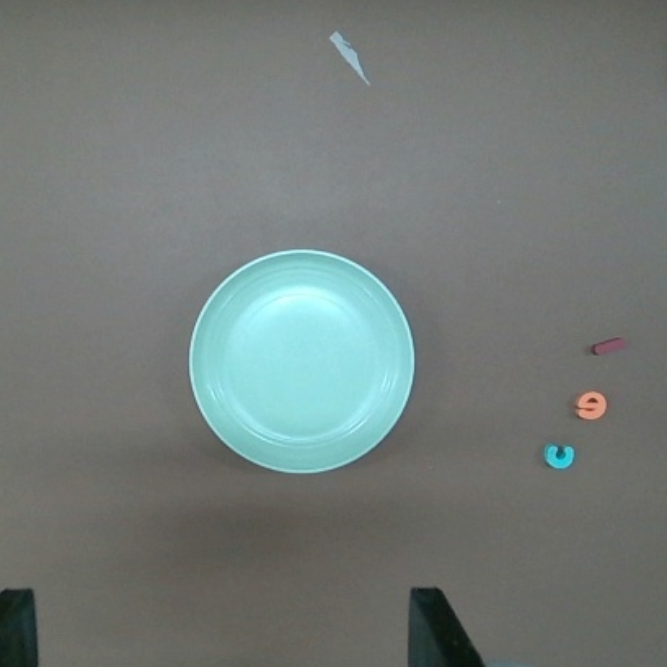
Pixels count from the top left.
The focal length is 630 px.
**I need the width of the green plate at (x=300, y=346). I need it in cm. Digits only.**
19.6

**Work out how far the green plate at (x=300, y=346) is from the camera's viewpoint. I need it in cm. Digits only.**
57.1

